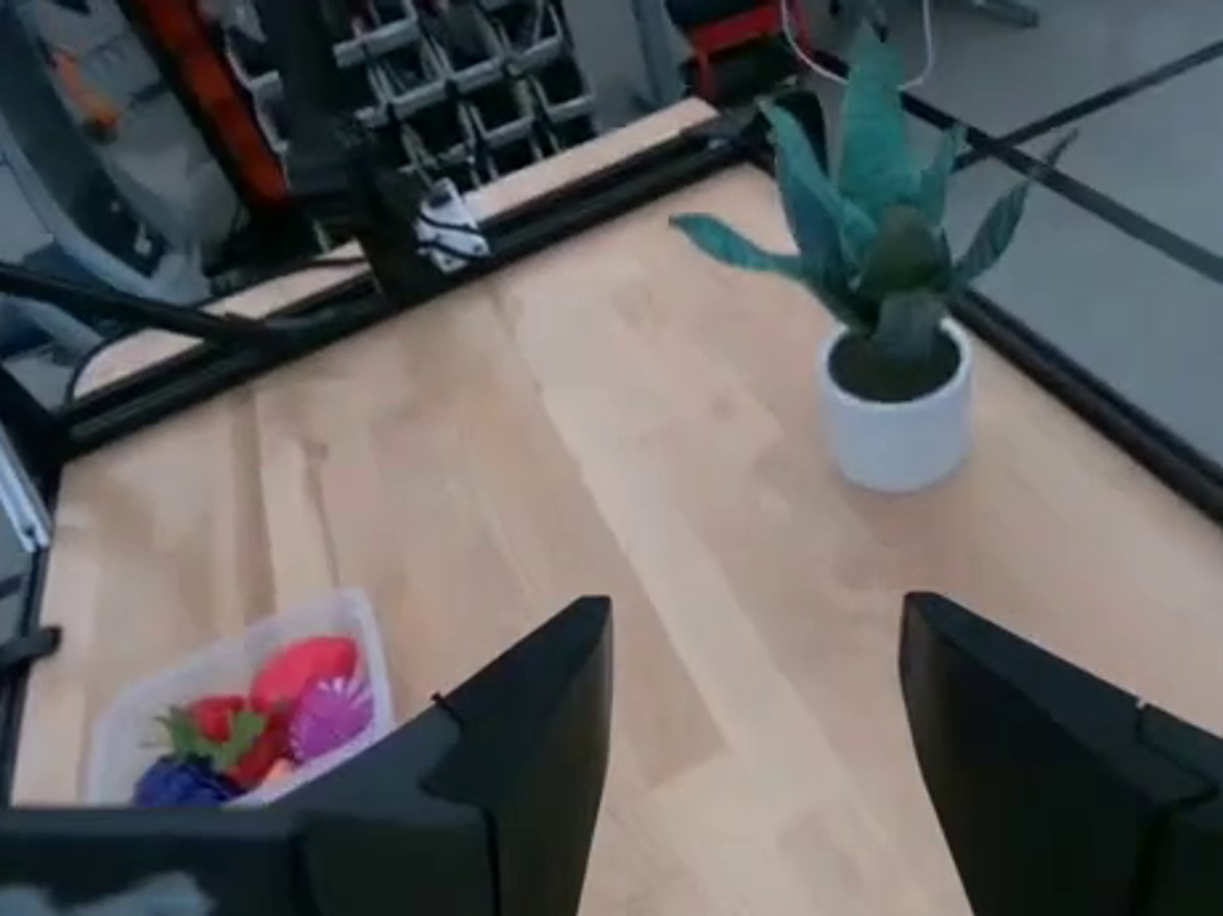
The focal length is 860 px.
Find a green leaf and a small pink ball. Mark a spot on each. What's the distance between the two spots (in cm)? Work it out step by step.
Green leaf: at (996, 234), depth ≈ 44.3 cm
Small pink ball: at (335, 704), depth ≈ 47.2 cm
Offset in the image plane ≈ 43.4 cm
Depth offset = 47.2 - 44.3 = 2.9 cm
Distance = √(offset in the image plane² + depth offset²) = √(43.4² + 2.9²) = 43.5 cm
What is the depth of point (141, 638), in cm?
60.9
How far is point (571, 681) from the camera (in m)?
0.08
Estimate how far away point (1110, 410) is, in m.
0.54
